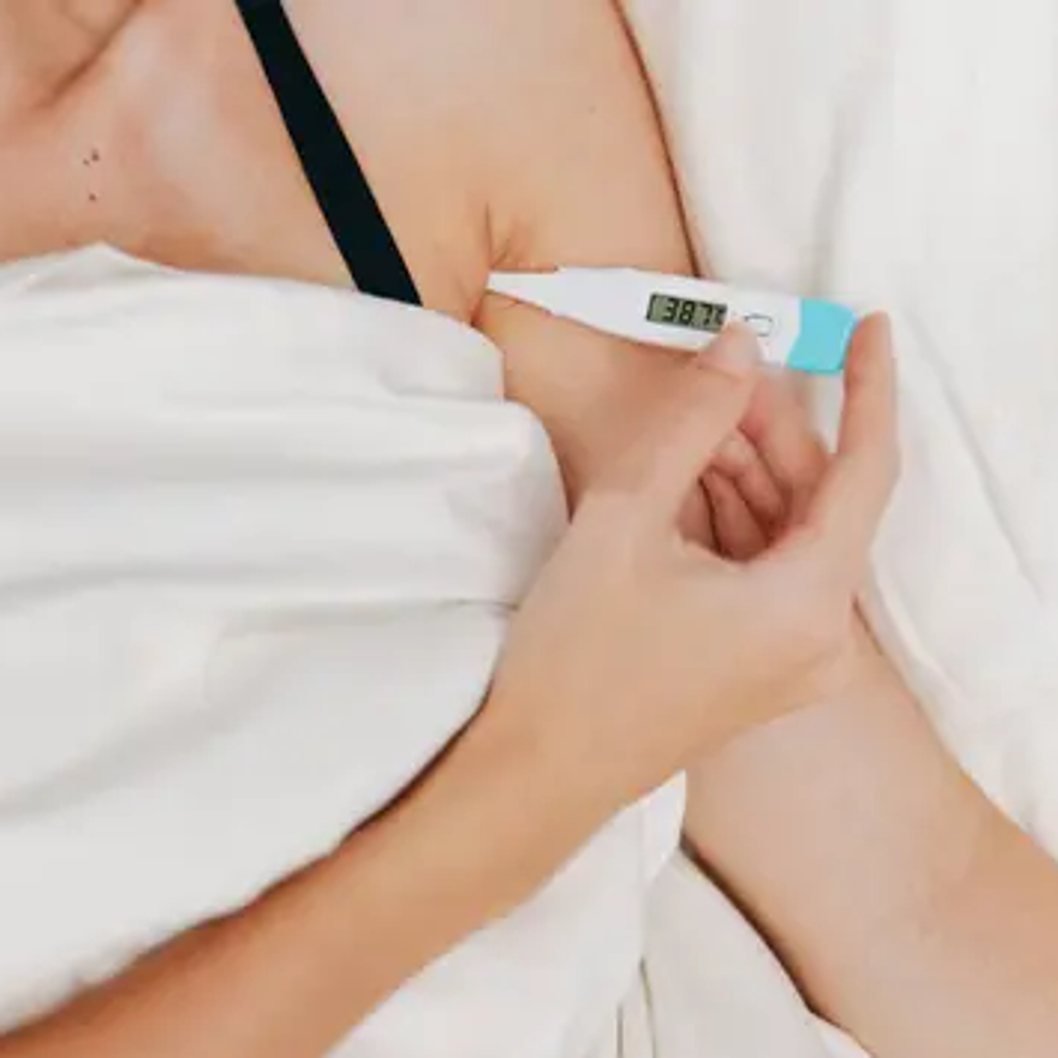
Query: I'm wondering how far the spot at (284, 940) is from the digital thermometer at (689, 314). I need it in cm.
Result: About 22.6 cm
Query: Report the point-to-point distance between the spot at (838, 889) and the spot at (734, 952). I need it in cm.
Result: About 3.7 cm
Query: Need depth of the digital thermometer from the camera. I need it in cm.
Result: About 76.2 cm
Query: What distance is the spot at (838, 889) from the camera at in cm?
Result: About 77.0 cm
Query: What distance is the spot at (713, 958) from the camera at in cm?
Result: About 76.0 cm
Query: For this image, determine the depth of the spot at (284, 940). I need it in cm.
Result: About 66.8 cm
